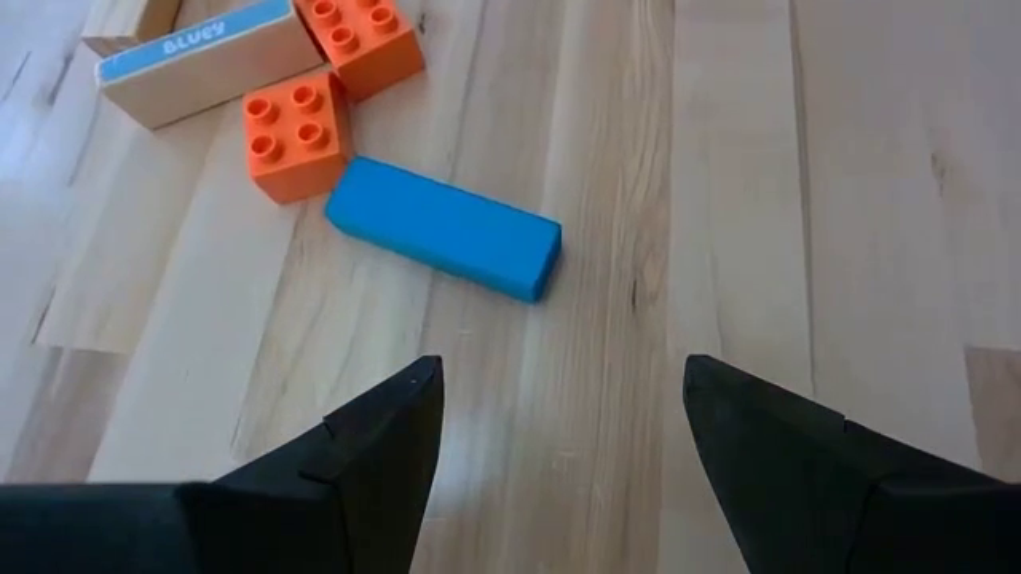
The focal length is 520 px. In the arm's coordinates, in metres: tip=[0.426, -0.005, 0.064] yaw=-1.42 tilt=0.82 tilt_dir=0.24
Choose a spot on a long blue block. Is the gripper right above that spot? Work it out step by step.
Long blue block: pixel (444, 228)
Going straight down, the gripper lands at: (565, 429)
Offset right in the picture ≈ -0.036 m
Offset up in the picture ≈ 0.058 m
Picture right, in the arm's axes = (cos(yaw), sin(yaw)) = (cos(-1.42), sin(-1.42)) = (0.150, -0.989)
Picture up, in the arm's axes = (-sin(yaw), cos(yaw)) = (0.989, 0.150)
Move = offset right × picture right + offset up × picture up = -0.036 × (0.150, -0.989) + 0.058 × (0.989, 0.150) = (0.052, 0.044) m
Target = tip + move = (0.426, -0.005) + (0.052, 0.044) = (0.478, 0.039) m
Distance to move = √(0.052² + 0.044²) = 0.068 m
Lined up (within 0.02 m)? 0.068 ≥ 0.02, so no
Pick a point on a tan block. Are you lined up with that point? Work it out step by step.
Tan block: pixel (197, 59)
Going straight down, the gripper lands at: (565, 429)
Offset right in the picture ≈ -0.128 m
Offset up in the picture ≈ 0.126 m
Picture right, in the arm's axes = (cos(yaw), sin(yaw)) = (cos(-1.42), sin(-1.42)) = (0.150, -0.989)
Picture up, in the arm's axes = (-sin(yaw), cos(yaw)) = (0.989, 0.150)
Move = offset right × picture right + offset up × picture up = -0.128 × (0.150, -0.989) + 0.126 × (0.989, 0.150) = (0.105, 0.145) m
Target = tip + move = (0.426, -0.005) + (0.105, 0.145) = (0.531, 0.140) m
Distance to move = √(0.105² + 0.145²) = 0.179 m
Lined up (within 0.02 m)? 0.179 ≥ 0.02, so no
